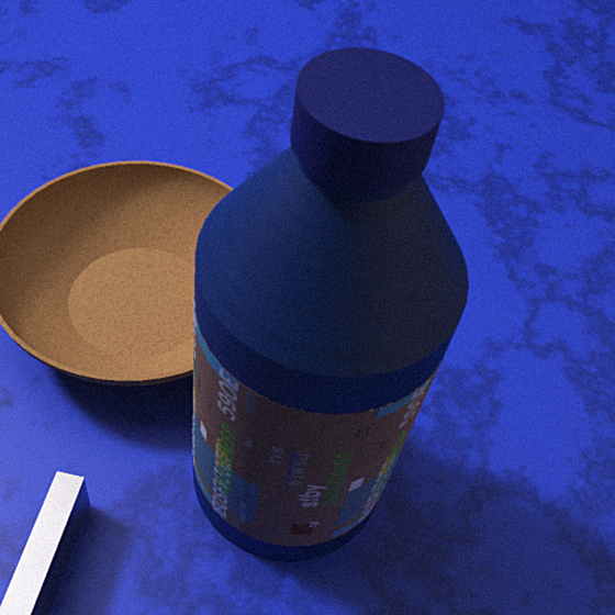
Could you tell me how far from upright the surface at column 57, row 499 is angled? ~90 deg
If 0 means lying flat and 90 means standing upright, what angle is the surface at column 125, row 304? ~0 deg
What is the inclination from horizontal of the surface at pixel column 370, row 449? ~90 deg
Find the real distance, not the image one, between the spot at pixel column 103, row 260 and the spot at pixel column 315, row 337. ~18.6 cm
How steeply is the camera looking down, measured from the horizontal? ~52 deg
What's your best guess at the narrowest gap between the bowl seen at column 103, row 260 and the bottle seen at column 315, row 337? ~0.5 cm
